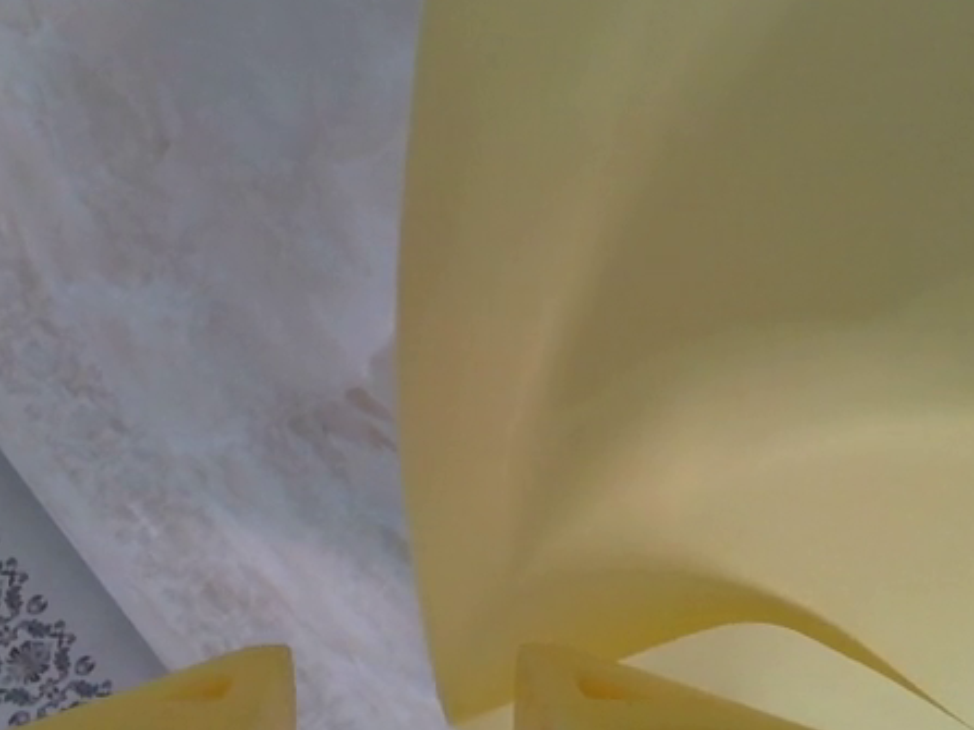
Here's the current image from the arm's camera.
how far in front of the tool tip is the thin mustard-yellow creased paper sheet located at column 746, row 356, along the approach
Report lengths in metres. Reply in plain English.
Along the tool axis, the thin mustard-yellow creased paper sheet located at column 746, row 356 sits beyond the tool tip by 0.027 metres.
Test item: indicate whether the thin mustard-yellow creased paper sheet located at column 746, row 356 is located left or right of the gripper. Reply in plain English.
Compared with the jaws, the thin mustard-yellow creased paper sheet located at column 746, row 356 is off to the right.
